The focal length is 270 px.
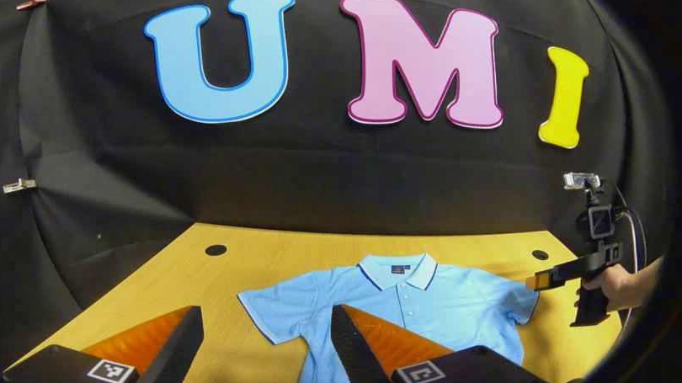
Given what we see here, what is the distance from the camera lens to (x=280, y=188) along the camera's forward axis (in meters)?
0.605

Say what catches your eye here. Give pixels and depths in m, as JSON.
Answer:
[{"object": "light blue polo shirt", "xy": [407, 306], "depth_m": 0.419}]

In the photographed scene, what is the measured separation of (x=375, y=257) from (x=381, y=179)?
0.191m

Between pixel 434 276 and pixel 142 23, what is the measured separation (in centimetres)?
89.1

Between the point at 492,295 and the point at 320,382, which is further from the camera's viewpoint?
the point at 492,295

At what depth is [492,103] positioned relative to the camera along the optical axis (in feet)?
1.595

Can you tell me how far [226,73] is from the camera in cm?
45.7

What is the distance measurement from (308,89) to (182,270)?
49.9cm

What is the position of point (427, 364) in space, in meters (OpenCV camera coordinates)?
(0.038, 0.071, 0.078)

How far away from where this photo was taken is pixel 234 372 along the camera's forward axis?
0.861ft

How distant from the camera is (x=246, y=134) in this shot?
52.4 centimetres

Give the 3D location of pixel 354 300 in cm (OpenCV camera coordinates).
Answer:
(3.2, 21.6, 44.6)

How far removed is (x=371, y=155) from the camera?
551 millimetres

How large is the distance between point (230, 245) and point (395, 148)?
455 millimetres

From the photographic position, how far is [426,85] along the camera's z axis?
478mm

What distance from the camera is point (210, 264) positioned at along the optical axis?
1.720 feet

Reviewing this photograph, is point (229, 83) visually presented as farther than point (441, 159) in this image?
No
